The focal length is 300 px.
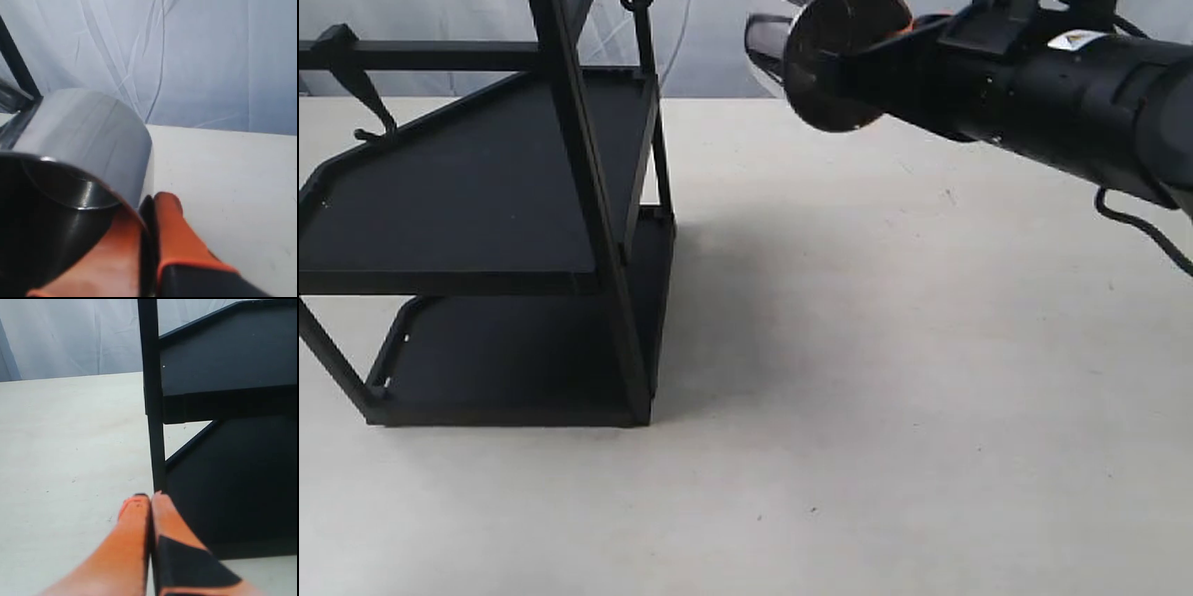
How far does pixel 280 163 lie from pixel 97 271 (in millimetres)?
457

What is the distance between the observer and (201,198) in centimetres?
45.3

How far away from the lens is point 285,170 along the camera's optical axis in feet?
1.511

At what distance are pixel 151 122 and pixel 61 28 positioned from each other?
286mm

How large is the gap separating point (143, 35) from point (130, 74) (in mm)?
99

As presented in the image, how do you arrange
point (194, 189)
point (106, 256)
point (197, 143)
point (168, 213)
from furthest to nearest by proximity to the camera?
point (197, 143) → point (194, 189) → point (168, 213) → point (106, 256)

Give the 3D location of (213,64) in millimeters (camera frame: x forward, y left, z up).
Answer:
(566, -123, 159)

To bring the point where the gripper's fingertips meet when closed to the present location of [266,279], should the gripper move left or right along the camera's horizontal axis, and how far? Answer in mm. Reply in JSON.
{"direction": "right", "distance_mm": 133}

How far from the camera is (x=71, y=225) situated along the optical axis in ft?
0.510

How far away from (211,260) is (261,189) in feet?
1.312

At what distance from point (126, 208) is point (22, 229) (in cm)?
7.0

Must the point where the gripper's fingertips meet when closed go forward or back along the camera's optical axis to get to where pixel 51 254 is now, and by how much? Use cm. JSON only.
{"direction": "forward", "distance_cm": 2.3}

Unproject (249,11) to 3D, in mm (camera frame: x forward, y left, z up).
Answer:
(480, -160, 219)

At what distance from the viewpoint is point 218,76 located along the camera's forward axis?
0.581 m

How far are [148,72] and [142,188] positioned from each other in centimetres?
55.8

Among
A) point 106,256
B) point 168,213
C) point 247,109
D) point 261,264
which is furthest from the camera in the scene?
point 247,109

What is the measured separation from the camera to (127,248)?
79 millimetres

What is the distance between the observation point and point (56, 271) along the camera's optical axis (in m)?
0.141

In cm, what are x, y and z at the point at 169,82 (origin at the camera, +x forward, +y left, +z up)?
(63.3, -4.5, 13.8)

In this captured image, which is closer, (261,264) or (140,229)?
(140,229)

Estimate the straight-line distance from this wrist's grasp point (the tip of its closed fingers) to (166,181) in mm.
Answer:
370

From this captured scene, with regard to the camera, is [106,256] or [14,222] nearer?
[106,256]

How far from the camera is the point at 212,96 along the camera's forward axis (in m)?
0.617

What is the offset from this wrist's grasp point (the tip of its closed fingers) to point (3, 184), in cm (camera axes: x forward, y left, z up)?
(1.6, 6.5, 1.1)

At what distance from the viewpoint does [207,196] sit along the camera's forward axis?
453 millimetres

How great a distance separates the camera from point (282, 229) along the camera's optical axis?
39.4cm
